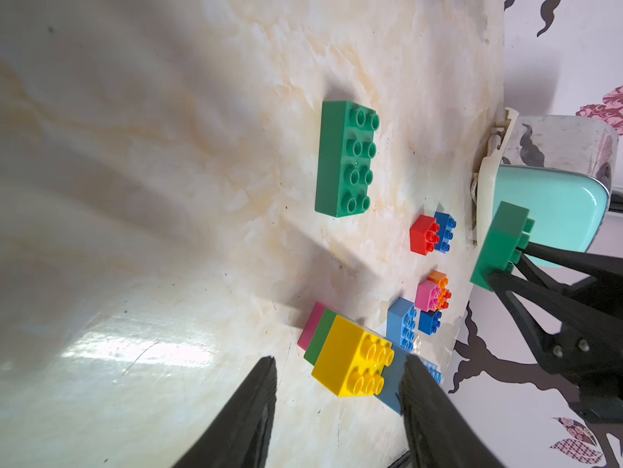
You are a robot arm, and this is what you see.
Q: Give me the range from the camera to point (605, 325). Answer in inches. Just the number.
A: 5.8
Q: Give me the depth of point (453, 367). Answer in inches. Just the number.
A: 28.7
Q: Give me the depth of point (182, 32). Answer in inches. Just the number.
A: 3.8
Q: Give me the range from the camera to point (359, 268). Answer in inches. Just the number.
A: 8.9
Q: How far into the scene is point (206, 419), counting from the camera, in inches? Just the number.
A: 5.7
